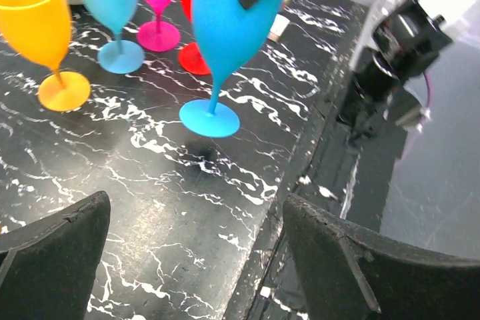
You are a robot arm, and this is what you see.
Printed on a clear overhead transparency and flipped over, which side of the pink disc would the yellow goblet show up on, left or right?
[A] left [B] right
Answer:
B
If a bug swapped left and right in a detector, which object would it wrongly call the left one, the pink disc or the yellow goblet?
[A] the yellow goblet [B] the pink disc
Answer:
B
If the pink disc gets picked up only if it is not closer to the camera than the yellow goblet, does the pink disc get picked up?
[A] yes [B] no
Answer:
A
